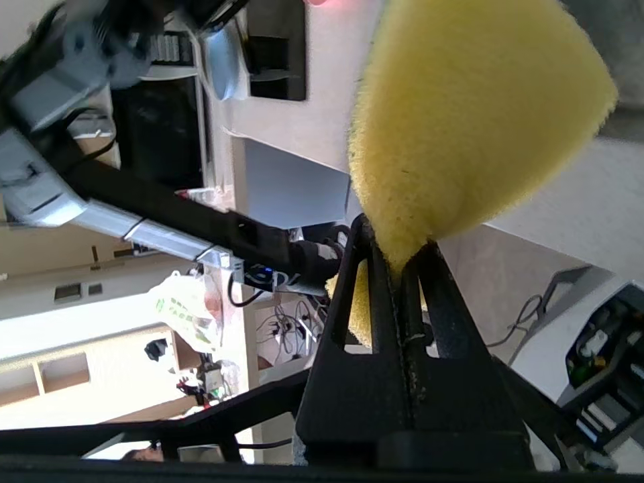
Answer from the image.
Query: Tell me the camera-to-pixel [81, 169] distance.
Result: Approximately 0.453 m.
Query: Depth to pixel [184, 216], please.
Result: Approximately 0.542 m.
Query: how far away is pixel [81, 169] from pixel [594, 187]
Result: Approximately 0.483 m.
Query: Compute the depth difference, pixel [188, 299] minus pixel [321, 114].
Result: Approximately 1.011 m.
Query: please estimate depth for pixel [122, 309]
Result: Approximately 3.328 m.
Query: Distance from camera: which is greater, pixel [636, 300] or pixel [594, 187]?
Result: Pixel [636, 300].
